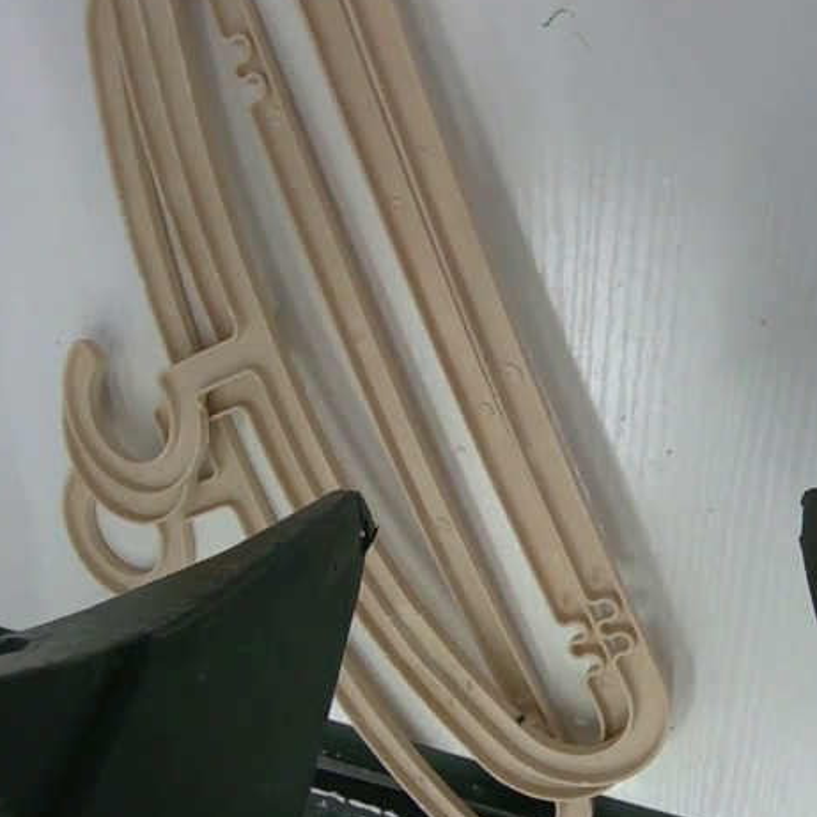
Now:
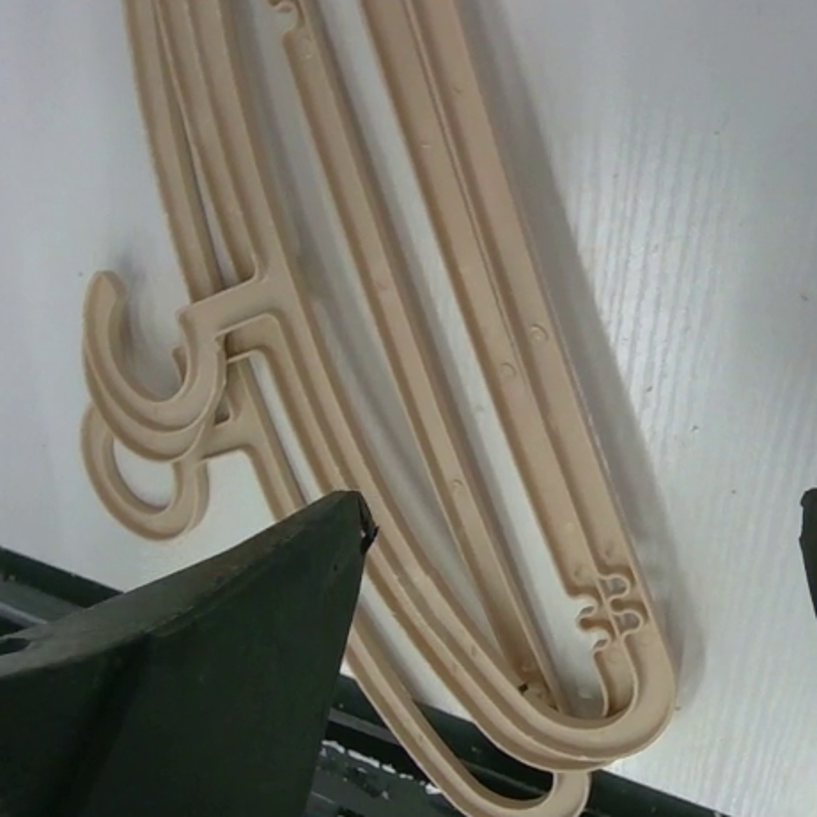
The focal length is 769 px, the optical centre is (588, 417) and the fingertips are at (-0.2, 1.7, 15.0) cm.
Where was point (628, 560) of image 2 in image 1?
[614, 585]
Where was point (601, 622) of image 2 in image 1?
[592, 648]
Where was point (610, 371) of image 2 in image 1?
[584, 403]
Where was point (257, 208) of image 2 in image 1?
[233, 270]
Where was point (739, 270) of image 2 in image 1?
[701, 298]
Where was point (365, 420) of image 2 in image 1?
[349, 466]
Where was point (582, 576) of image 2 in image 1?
[570, 604]
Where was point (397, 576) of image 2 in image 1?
[389, 617]
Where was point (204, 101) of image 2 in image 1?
[177, 171]
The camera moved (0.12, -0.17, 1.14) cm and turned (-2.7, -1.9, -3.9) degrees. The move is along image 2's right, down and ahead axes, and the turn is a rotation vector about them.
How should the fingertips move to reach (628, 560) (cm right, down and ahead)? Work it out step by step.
Match in image 1: (614, 585)
Lens distortion: small
With the camera's turn undone = (614, 585) rotated by (2.7, 1.9, 3.9) degrees = (629, 550)
Disparity in y = 550 - 560 = -10 px
Pixels from centre = 550 - 417 = 133 px
Depth = (focal length * move down - pixels from centre * move ahead) / disparity = (769 * (-0.17) - 133 * 1.14) / (-10) = (-130.73 - 151.62) / (-10) = -282.35 / (-10) = 28.2 cm
Right of the camera = (x - centre x) * depth / focal length = (628 - 588) * 28.2 / 769 = 1.5 cm
Down from the camera = (y - centre y) * depth / focal length = (560 - 417) * 28.2 / 769 = 5.2 cm
From the fingertips = (right, down, depth) - fingertips = (1.5, 5.2, 28.2) - (-0.2, 1.7, 15.0) = (1.7, 3.5, 13.2) cm
Between the fingers? no
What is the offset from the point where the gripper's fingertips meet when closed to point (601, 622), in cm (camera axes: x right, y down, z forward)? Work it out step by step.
Match in image 1: (592, 648)
Lens distortion: small
With the camera's turn undone = (592, 648) rotated by (2.7, 1.9, 3.9) degrees = (603, 610)
Disparity in y = 610 - 622 = -12 px
Pixels from centre = 610 - 417 = 193 px
Depth = (focal length * move down - pixels from centre * move ahead) / disparity = (769 * (-0.17) - 193 * 1.14) / (-12) = (-130.73 - 220.02) / (-12) = -350.75 / (-12) = 29.2 cm
Right of the camera = (x - centre x) * depth / focal length = (601 - 588) * 29.2 / 769 = 0.5 cm
Down from the camera = (y - centre y) * depth / focal length = (622 - 417) * 29.2 / 769 = 7.8 cm
From the fingertips = (right, down, depth) - fingertips = (0.5, 7.8, 29.2) - (-0.2, 1.7, 15.0) = (0.7, 6.1, 14.2) cm
Between the fingers? no
